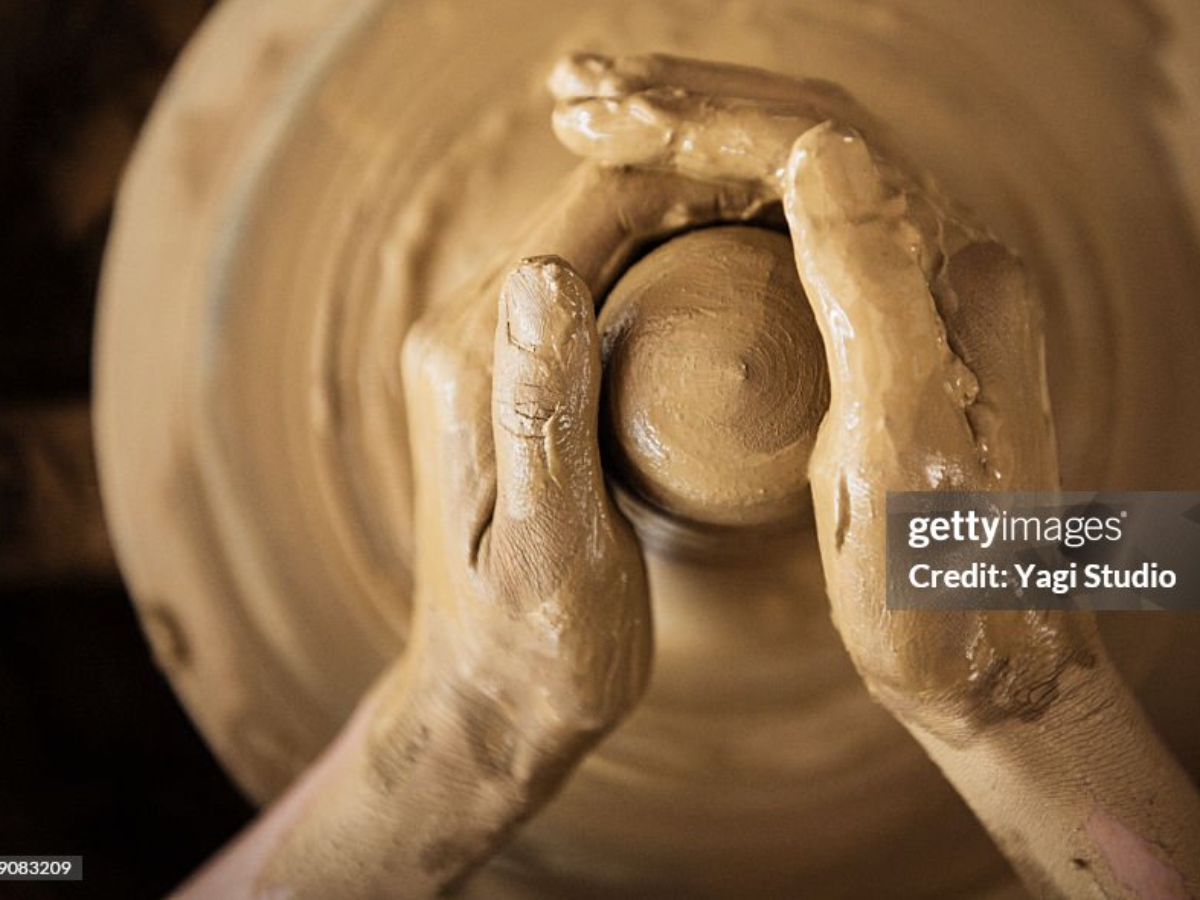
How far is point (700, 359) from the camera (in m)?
0.416
